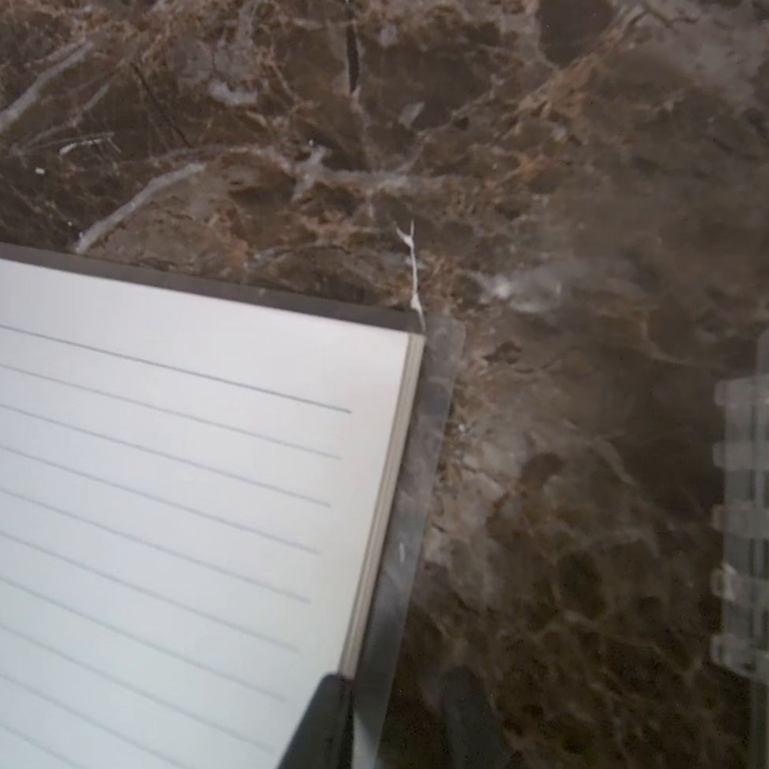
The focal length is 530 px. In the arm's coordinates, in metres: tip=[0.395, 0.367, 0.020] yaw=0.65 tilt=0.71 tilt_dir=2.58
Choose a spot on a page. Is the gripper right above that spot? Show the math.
Page: pixel (27, 631)
Where the gripper would land: (404, 689)
Offset right in the picture ≈ -0.088 m
Offset up in the picture ≈ 0.005 m
Picture right, in the arm's axes = (cos(yaw), sin(yaw)) = (cos(0.65), sin(0.65)) = (0.796, 0.605)
Picture up, in the arm's axes = (-sin(yaw), cos(yaw)) = (-0.605, 0.796)
Move = offset right × picture right + offset up × picture up = -0.088 × (0.796, 0.605) + 0.005 × (-0.605, 0.796) = (-0.073, -0.049) m
New position = tip + move = (0.395, 0.367) + (-0.073, -0.049) = (0.322, 0.318) m
Distance to move = √((-0.073)² + (-0.049)²) = 0.088 m
Lined up (within 0.02 m)? 0.088 ≥ 0.02, so no
